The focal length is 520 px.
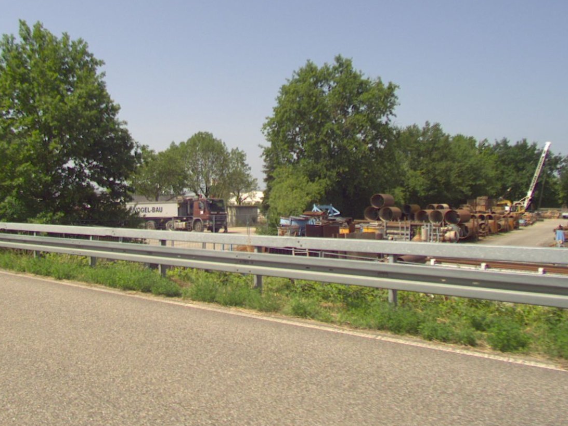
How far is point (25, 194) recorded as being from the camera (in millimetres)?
16818

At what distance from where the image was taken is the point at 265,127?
159 feet

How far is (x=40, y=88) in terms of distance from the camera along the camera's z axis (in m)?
16.2

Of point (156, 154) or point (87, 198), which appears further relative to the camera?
point (87, 198)

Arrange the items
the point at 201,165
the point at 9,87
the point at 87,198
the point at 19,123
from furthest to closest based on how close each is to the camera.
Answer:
the point at 201,165, the point at 87,198, the point at 9,87, the point at 19,123

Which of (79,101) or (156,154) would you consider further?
(156,154)

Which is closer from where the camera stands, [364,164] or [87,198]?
[87,198]

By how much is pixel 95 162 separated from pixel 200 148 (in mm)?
44177

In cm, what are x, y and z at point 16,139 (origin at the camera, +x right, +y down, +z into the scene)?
(-937, -250, 1698)

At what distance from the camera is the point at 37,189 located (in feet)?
55.9

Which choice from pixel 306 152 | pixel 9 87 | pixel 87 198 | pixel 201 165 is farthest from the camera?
pixel 201 165

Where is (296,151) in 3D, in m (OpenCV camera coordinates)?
(1.21, -5.86, 51.39)

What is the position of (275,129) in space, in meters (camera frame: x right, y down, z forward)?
(-0.78, -7.73, 49.52)

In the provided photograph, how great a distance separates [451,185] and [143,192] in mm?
37814

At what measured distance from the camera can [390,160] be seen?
53.5 m

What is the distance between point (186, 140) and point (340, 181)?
26.2 metres

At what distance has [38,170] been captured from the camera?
1633cm

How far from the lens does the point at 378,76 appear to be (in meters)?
48.2

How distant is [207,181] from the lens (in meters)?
63.5

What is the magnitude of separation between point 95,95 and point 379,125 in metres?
33.7

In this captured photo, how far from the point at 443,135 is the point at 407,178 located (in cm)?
1066

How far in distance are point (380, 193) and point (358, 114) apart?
23.7 ft

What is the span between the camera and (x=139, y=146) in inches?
744
